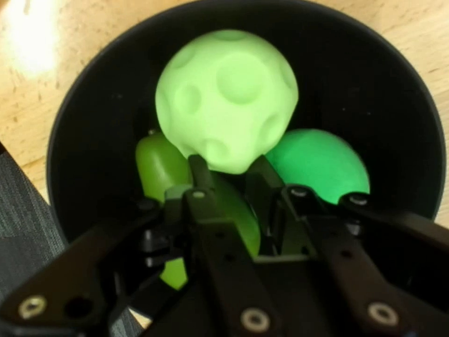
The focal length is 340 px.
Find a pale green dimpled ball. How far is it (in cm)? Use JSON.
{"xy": [226, 96], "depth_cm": 14.8}
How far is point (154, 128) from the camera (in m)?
0.218
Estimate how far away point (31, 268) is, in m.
1.489
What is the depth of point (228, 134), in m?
0.150
